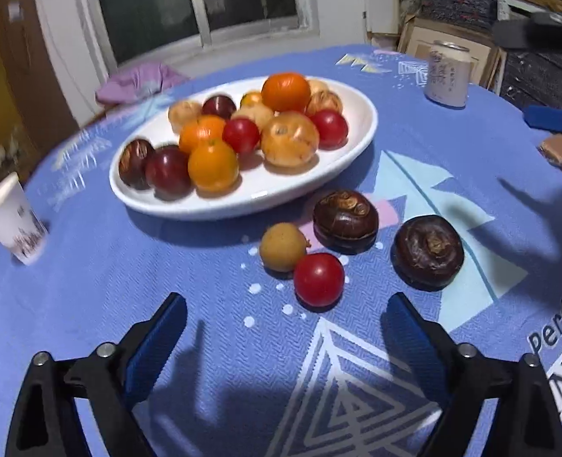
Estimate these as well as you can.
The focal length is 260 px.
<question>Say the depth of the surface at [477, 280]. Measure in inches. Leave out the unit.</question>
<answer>4.9</answer>
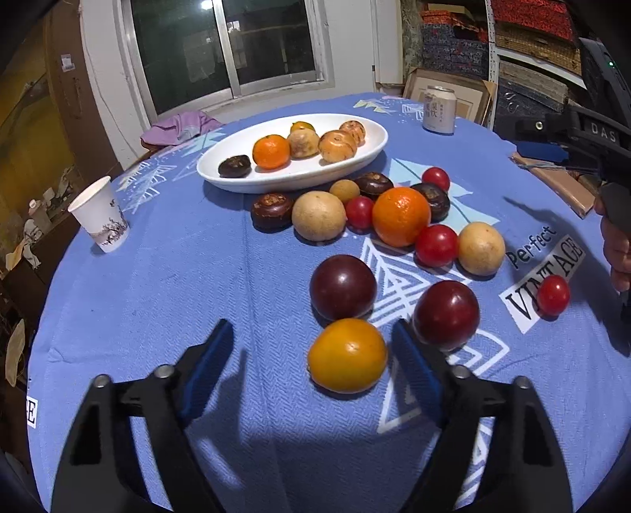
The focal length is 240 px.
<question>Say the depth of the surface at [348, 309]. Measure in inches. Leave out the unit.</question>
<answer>5.1</answer>
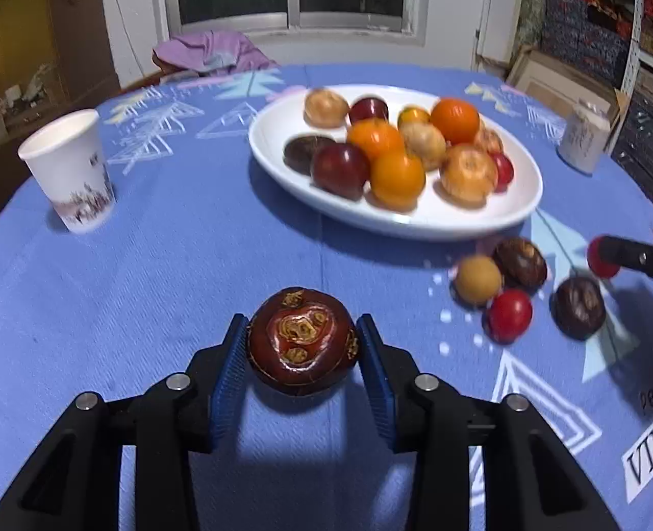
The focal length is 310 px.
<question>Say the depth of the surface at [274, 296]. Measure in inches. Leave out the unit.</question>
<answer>4.8</answer>
